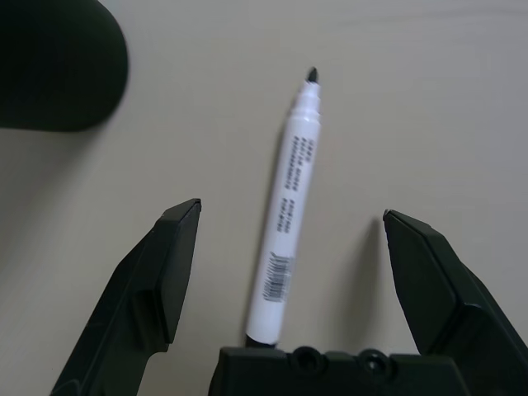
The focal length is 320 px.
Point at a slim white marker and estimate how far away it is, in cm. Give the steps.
Pixel: (285, 214)
Opposite edges: (268, 205), (303, 211)
Apparent size = √((303 − 268)² + (211 − 205)²) = 36 px
Real size ≈ 1.5 cm
Depth = focal length × real size ÷ apparent size = 320 × 1.5 ÷ 36 = 13.3 cm
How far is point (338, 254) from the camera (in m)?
0.14
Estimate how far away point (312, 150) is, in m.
0.13
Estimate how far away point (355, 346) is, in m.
0.14
